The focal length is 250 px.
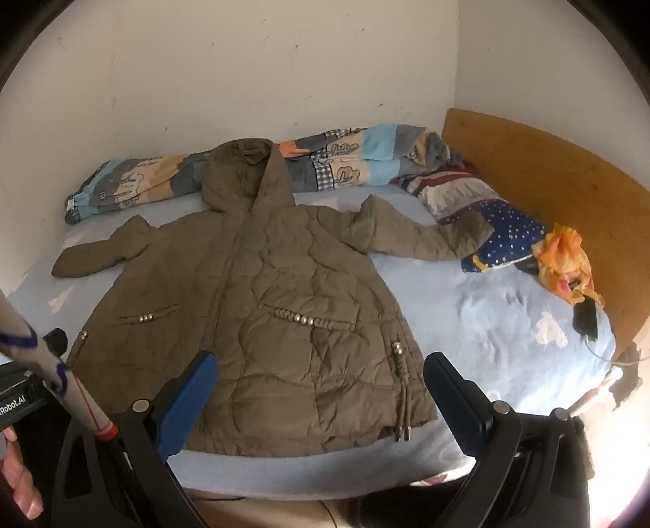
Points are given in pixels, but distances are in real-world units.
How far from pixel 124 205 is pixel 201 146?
0.550m

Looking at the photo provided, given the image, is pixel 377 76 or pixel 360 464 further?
pixel 377 76

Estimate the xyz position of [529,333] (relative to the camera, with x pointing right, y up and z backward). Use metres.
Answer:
(0.459, -0.117, -0.398)

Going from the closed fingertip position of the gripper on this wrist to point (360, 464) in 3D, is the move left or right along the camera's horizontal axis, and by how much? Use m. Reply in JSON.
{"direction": "right", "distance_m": 0.049}

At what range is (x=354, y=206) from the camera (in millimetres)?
802

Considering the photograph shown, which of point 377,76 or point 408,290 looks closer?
point 408,290

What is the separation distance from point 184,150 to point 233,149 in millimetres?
654

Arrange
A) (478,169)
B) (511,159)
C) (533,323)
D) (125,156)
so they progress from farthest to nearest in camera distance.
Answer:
(125,156) > (478,169) > (511,159) > (533,323)

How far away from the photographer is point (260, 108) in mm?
996

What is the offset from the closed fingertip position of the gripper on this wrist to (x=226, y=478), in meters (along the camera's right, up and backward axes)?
(-0.123, -0.220, -0.103)

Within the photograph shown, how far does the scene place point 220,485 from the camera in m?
0.223

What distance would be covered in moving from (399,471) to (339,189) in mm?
837

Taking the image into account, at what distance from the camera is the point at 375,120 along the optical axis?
3.628ft

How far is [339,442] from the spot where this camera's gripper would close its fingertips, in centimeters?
21.0

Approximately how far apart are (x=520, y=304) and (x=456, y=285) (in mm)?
183

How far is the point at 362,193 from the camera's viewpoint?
0.892m

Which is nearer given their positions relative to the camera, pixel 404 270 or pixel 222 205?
pixel 404 270

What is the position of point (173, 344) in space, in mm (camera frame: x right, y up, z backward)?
(-236, -102, -341)

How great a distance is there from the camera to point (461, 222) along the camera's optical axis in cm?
58.6

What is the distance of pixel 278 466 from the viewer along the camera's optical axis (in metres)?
0.253

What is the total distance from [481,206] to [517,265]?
21.6cm

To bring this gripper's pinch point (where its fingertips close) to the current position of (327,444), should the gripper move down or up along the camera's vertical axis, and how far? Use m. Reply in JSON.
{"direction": "down", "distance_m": 0.163}

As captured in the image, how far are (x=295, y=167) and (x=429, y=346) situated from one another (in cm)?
72.5

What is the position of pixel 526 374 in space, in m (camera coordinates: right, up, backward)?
(0.389, -0.179, -0.330)

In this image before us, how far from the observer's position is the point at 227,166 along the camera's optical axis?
0.696 metres

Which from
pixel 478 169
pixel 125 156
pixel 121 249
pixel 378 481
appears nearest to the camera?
pixel 378 481

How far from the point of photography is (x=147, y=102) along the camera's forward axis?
2.660ft
